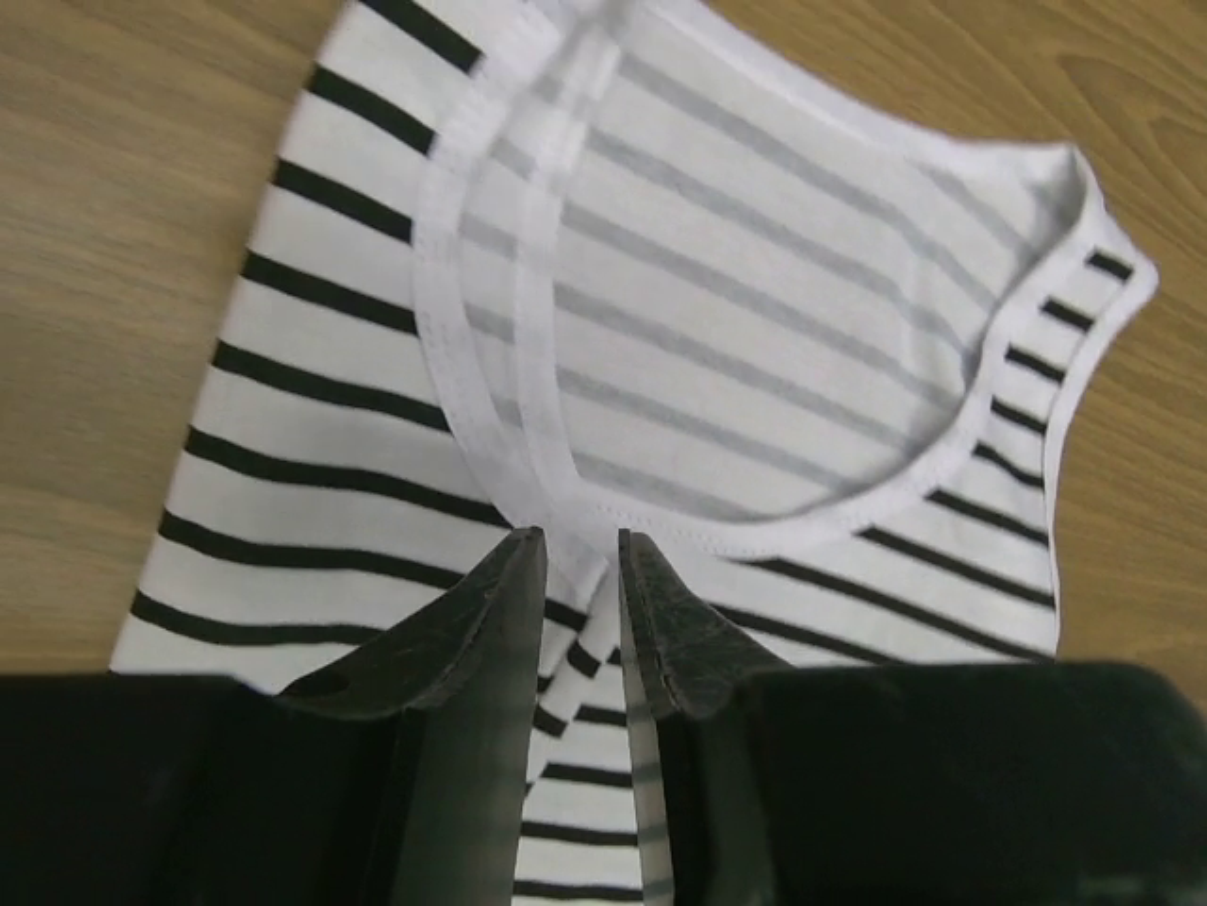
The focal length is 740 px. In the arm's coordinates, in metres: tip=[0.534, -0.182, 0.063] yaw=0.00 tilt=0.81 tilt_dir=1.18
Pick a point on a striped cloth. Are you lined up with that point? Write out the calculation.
Striped cloth: at (593, 274)
Spot straight below the gripper: (531, 508)
Offset right in the image: about 0.016 m
Offset up in the image: about 0.057 m
Image right, in the arm's axes = (cos(yaw), sin(yaw)) = (cos(0.00), sin(0.00)) = (1.000, 0.000)
Image up, in the arm's axes = (-sin(yaw), cos(yaw)) = (0.000, 1.000)
Move = offset right * image right + offset up * image up = 0.016 * (1.000, 0.000) + 0.057 * (0.000, 1.000) = (0.016, 0.057) m
Target = tip + move = (0.534, -0.182) + (0.016, 0.057) = (0.550, -0.125) m
Length of the move = sqrt(0.016^2 + 0.057^2) = 0.059 m
Lined up (within 0.02 m)? 0.059 >= 0.02, so no
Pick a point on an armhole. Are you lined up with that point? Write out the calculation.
Armhole: at (1138, 287)
Spot straight below the gripper: (531, 508)
Offset right in the image: about 0.207 m
Offset up in the image: about 0.058 m
Image right, in the arm's axes = (cos(yaw), sin(yaw)) = (cos(0.00), sin(0.00)) = (1.000, 0.000)
Image up, in the arm's axes = (-sin(yaw), cos(yaw)) = (0.000, 1.000)
Move = offset right * image right + offset up * image up = 0.207 * (1.000, 0.000) + 0.058 * (0.000, 1.000) = (0.207, 0.058) m
Target = tip + move = (0.534, -0.182) + (0.207, 0.058) = (0.741, -0.124) m
Length of the move = sqrt(0.207^2 + 0.058^2) = 0.215 m
Lined up (within 0.02 m)? 0.215 >= 0.02, so no
